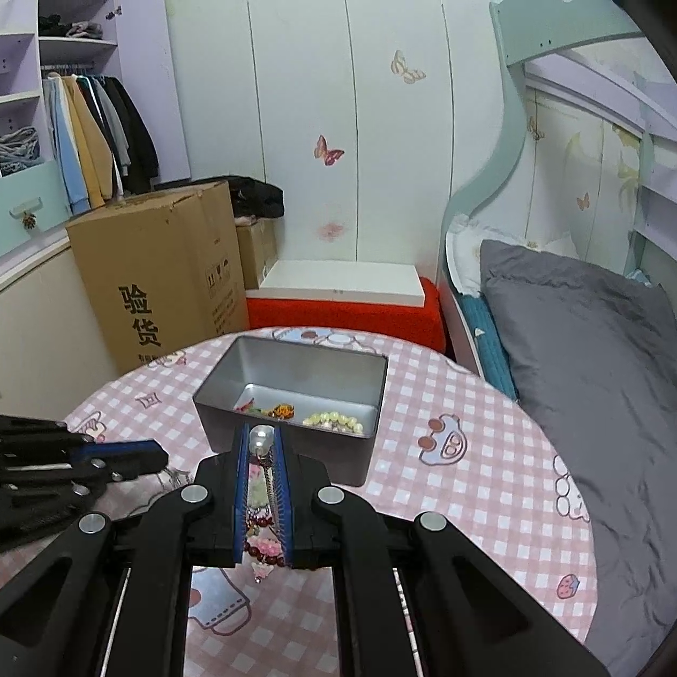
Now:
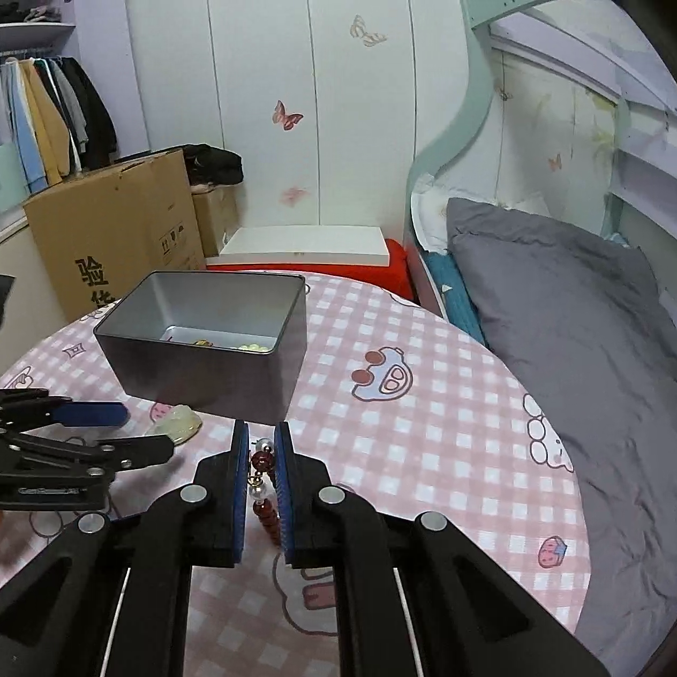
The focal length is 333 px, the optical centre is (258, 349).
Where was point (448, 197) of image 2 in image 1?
[482, 239]
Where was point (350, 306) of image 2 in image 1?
[413, 373]
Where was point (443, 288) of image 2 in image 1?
[476, 332]
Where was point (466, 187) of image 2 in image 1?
[498, 226]
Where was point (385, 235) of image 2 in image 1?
[419, 274]
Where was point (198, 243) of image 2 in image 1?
[240, 276]
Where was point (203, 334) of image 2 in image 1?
[283, 396]
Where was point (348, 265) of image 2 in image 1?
[385, 305]
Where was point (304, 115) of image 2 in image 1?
[345, 151]
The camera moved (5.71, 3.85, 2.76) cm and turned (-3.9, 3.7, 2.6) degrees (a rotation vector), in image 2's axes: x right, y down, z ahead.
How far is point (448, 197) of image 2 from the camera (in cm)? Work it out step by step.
Same point in image 1: (482, 239)
Lens distortion: too large to triangulate
Depth by eye ≈ 103.7 cm
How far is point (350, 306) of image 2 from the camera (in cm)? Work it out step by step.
Same point in image 1: (413, 373)
Lens distortion: too large to triangulate
Depth by eye ≈ 32.5 cm
